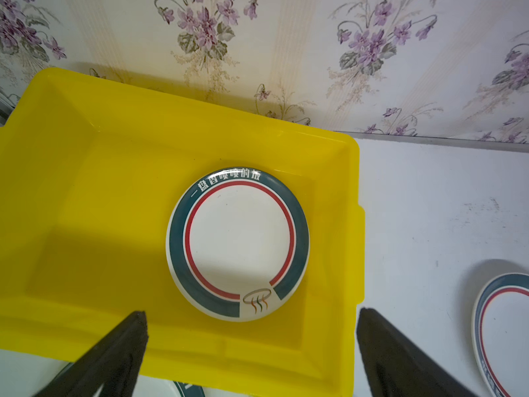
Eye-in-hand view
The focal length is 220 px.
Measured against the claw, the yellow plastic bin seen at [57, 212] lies left.
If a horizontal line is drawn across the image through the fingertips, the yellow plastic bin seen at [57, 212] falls above it.
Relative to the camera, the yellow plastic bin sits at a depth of 28 centimeters.
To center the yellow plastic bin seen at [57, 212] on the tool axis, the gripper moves 25 centimeters to the left and 6 centimeters down.
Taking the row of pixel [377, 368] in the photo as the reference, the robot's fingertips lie above it.
